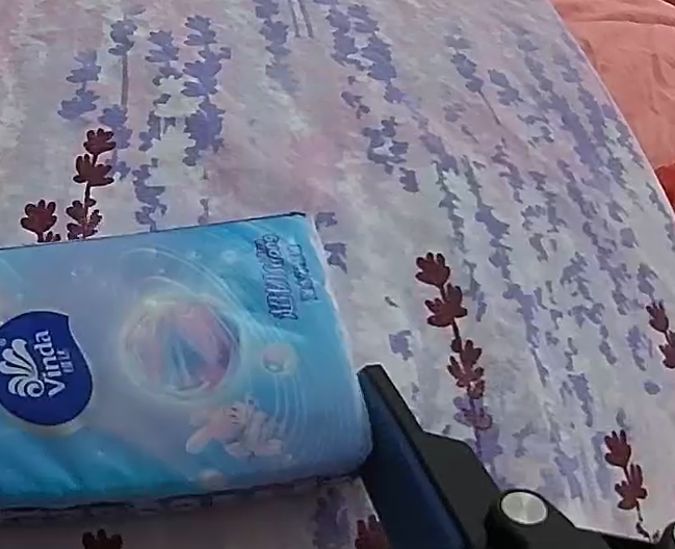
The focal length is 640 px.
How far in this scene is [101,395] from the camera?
9.6 centimetres

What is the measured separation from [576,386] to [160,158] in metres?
0.12

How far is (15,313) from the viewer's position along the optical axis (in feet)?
0.33

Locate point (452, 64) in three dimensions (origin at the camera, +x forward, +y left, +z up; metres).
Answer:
(0.206, -0.041, 0.068)

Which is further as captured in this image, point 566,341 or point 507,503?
point 566,341

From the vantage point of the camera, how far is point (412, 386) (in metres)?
0.14

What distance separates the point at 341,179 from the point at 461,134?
45mm

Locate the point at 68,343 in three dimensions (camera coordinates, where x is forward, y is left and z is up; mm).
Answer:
(99, 44, -12)

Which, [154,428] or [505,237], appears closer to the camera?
[154,428]

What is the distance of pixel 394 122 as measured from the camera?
183 mm

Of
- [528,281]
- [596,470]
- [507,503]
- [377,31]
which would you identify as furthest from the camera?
[377,31]

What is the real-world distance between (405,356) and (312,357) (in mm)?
38

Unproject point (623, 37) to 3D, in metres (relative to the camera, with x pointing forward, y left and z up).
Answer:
(0.765, -0.403, 0.295)

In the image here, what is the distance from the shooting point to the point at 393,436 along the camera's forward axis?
10.0 cm

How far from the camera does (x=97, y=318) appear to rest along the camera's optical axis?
0.336 ft

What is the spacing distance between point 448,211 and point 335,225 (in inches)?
1.27

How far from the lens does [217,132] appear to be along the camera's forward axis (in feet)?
0.54

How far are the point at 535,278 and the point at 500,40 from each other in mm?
105

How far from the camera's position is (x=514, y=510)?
8.1 centimetres

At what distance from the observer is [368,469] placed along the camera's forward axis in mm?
107

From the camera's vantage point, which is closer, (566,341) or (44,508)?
(44,508)

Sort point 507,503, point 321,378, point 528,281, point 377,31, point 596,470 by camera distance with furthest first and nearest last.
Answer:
1. point 377,31
2. point 528,281
3. point 596,470
4. point 321,378
5. point 507,503

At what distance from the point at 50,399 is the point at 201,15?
5.75 inches
